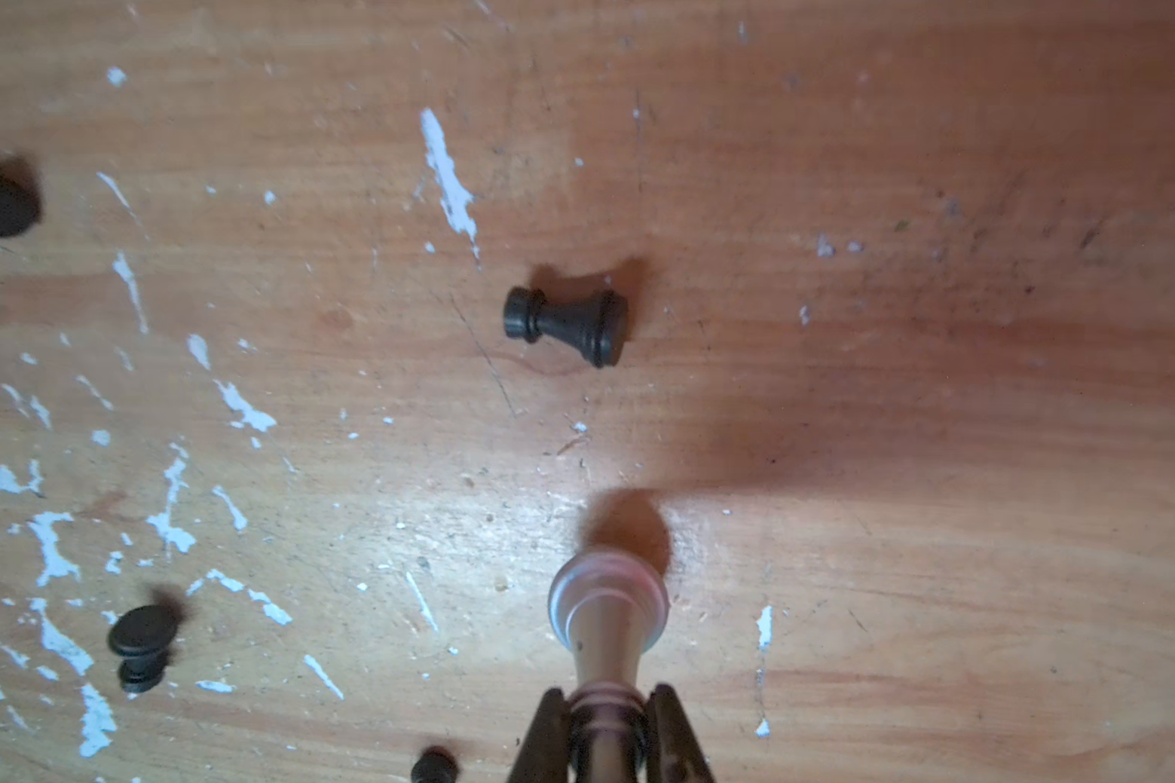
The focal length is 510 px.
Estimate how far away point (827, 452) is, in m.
0.13
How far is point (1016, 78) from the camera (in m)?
0.10
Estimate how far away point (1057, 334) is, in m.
0.12
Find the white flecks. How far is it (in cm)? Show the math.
Location: (49, 544)
Opposite edges: (48, 512), (57, 577)
Size in pixels = sqrt((57 - 48)^2 + (577 - 512)^2) = 66 px
Actual size ≈ 2.4 cm
Distance from the camera = focal length * actual size / size in pixels = 510 * 2.4 / 66 = 18.5 cm
